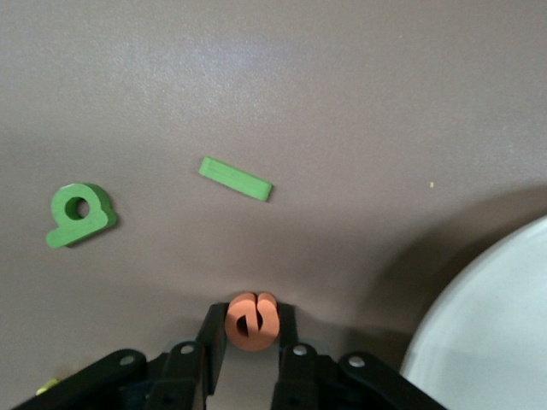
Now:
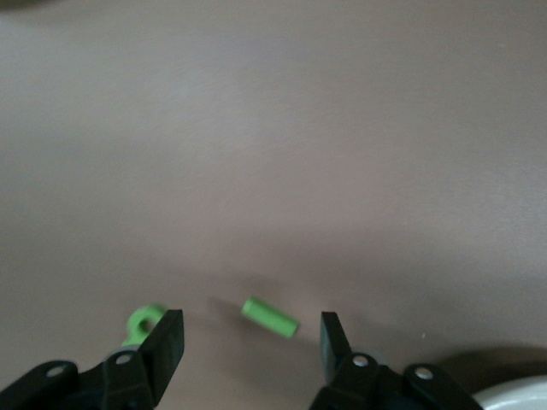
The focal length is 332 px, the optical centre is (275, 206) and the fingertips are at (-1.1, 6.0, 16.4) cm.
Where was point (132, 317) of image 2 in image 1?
[58, 195]
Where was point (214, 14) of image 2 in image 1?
out of view
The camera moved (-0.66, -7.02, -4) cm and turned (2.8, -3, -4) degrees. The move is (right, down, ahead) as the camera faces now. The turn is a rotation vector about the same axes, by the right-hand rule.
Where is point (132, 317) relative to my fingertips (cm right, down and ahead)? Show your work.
In image 1: (58, 195)
Lens distortion: small
With the camera's turn undone = (58, 195) rotated by (-2.8, 3, 4) degrees = (83, 197)
Shift in y = 197 - 317 = -120 px
Pixels from centre = 197 - 206 = -9 px
Depth = (focal length * move down - pixels from centre * move ahead) / shift = (332 * (-7.02) - (-9) * (-4)) / (-120) = (-2330.64 - 36) / (-120) = -2366.64 / (-120) = 19.7 cm
Right of the camera = (x - centre x) * depth / focal length = (132 - 275) * 19.7 / 332 = -8.5 cm
Down from the camera = (y - centre y) * depth / focal length = (317 - 206) * 19.7 / 332 = 6.6 cm
From the fingertips = (right, down, depth) - fingertips = (-8.5, 6.6, 19.7) - (-1.1, 6.0, 16.4) = (-7.4, 0.6, 3.3) cm
If I closed now, would that point be between the fingertips? no
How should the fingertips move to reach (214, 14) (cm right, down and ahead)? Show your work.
In image 1: out of view, so can't triangulate
Estimated depth: about 18.5 cm
Right of the camera = (x - centre x) * depth / focal length = (214 - 275) * 18.5 / 332 = -3.4 cm
Down from the camera = (y - centre y) * depth / focal length = (14 - 206) * 18.5 / 332 = -10.7 cm
From the fingertips = (right, down, depth) - fingertips = (-3.4, -10.7, 18.5) - (-1.1, 6.0, 16.4) = (-2.3, -16.7, 2.1) cm
If I closed now, would that point be between the fingertips? no
